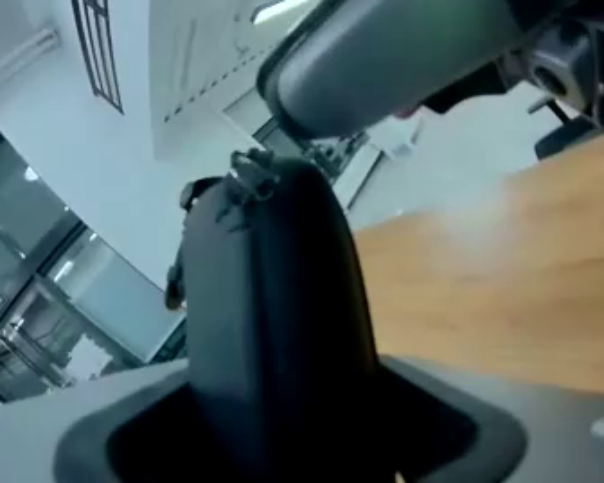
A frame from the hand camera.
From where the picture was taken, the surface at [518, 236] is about 38 cm away.
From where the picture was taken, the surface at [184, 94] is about 282 cm away.
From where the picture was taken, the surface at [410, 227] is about 67 cm away.
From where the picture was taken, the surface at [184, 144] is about 306 cm away.
